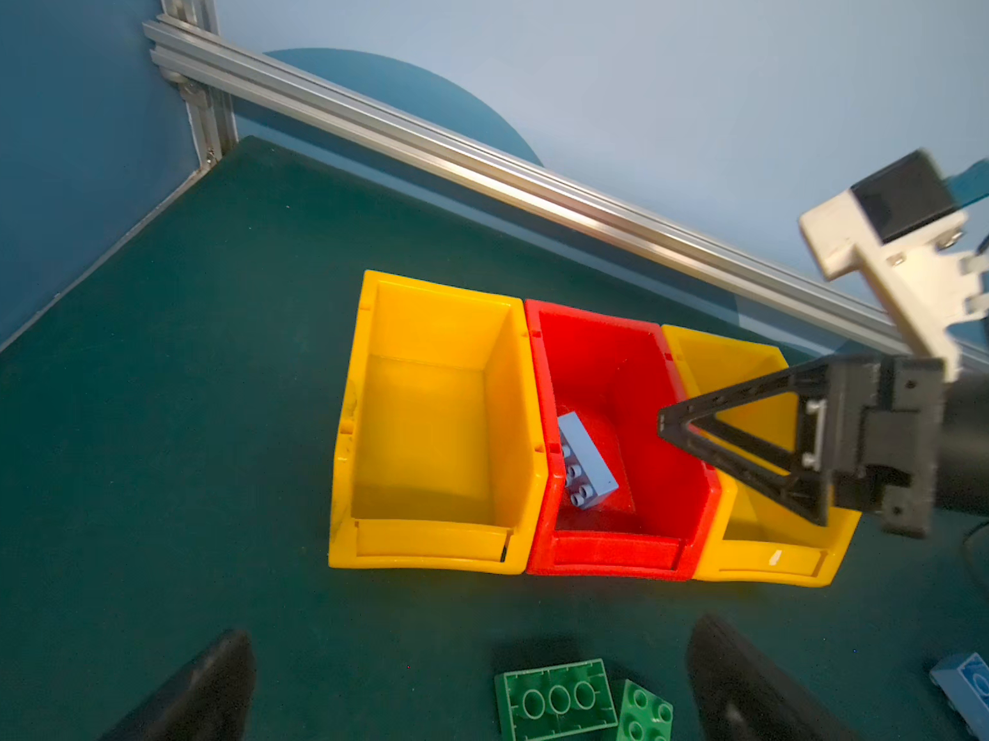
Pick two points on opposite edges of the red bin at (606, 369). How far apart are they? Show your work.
Real span ≈ 17.8 cm
Edges: (621, 318), (624, 575)
Apparent span = √((624 - 621)² + (575 - 318)²) = 257 px
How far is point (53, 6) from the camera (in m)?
0.309
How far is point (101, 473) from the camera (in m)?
0.262
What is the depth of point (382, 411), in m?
0.330
